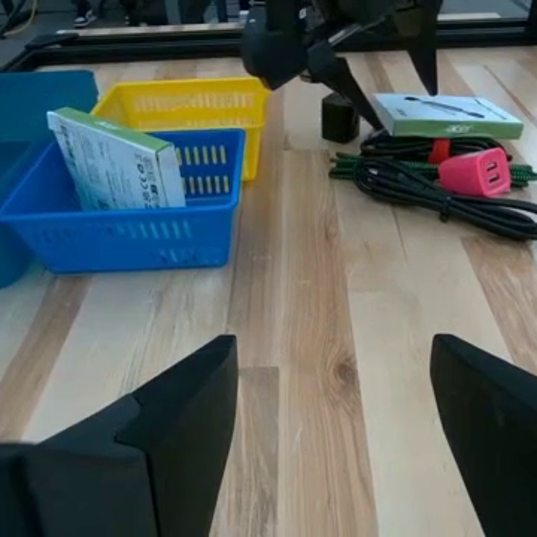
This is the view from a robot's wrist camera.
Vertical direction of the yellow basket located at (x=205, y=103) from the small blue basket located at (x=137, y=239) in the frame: up
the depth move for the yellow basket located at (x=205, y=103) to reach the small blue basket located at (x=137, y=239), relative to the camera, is closer
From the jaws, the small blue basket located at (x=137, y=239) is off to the left as seen in the photo.
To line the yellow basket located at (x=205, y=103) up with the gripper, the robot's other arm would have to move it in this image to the right.
